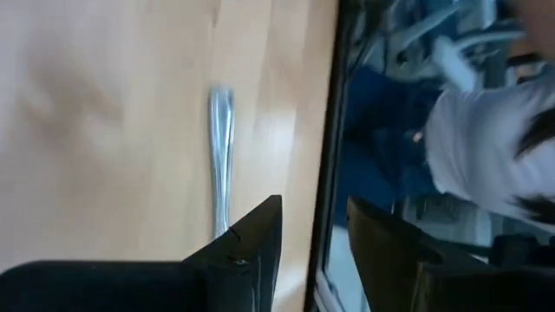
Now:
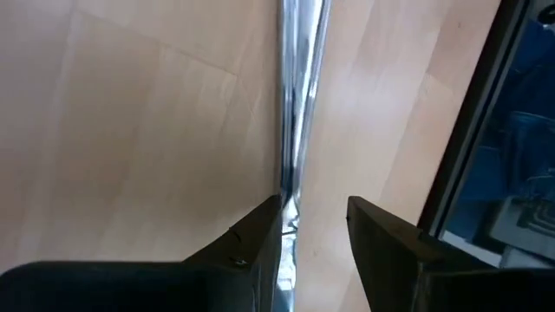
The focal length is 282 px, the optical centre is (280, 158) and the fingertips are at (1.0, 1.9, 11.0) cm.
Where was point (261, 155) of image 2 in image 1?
[203, 200]
